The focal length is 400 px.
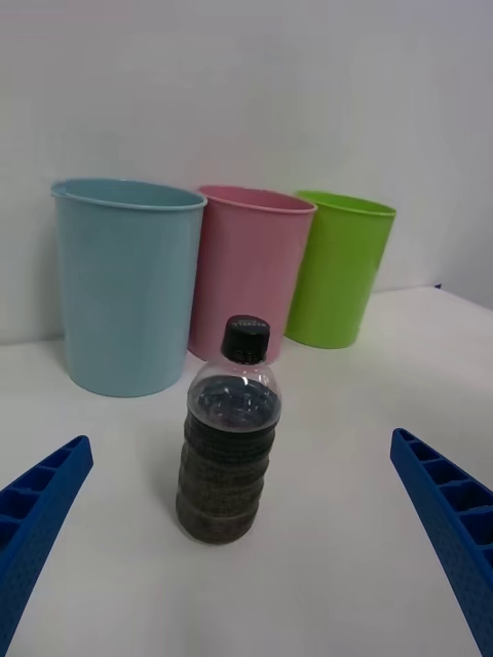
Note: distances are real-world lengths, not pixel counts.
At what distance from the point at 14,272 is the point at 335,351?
478mm

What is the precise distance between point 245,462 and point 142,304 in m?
0.22

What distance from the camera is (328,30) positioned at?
0.57 m

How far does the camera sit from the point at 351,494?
38.7 cm

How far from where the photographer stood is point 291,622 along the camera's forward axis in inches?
10.61

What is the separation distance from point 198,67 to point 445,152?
1.839 feet

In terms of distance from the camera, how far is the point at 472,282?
3.654 feet

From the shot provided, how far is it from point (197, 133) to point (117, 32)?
0.14 m

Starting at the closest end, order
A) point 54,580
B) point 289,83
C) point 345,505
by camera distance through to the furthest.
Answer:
point 54,580, point 345,505, point 289,83

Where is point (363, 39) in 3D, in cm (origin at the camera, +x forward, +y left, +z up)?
(60.9, -18.0, 44.4)

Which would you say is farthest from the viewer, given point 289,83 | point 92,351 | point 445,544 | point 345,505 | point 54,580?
point 289,83

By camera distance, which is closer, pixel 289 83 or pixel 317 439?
pixel 317 439

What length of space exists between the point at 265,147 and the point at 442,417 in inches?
18.08

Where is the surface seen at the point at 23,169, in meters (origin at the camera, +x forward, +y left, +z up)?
(0.464, 0.257, 0.187)

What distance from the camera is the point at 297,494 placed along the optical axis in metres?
0.38

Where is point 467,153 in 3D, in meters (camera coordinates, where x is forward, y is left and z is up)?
(0.853, -0.475, 0.378)

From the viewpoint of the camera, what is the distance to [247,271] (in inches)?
20.28

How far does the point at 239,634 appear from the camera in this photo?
0.850ft

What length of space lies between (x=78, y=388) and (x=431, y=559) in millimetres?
404

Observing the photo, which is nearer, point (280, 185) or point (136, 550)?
point (136, 550)

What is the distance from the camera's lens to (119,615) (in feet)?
0.87

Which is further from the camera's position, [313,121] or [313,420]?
[313,121]

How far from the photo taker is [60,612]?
263mm
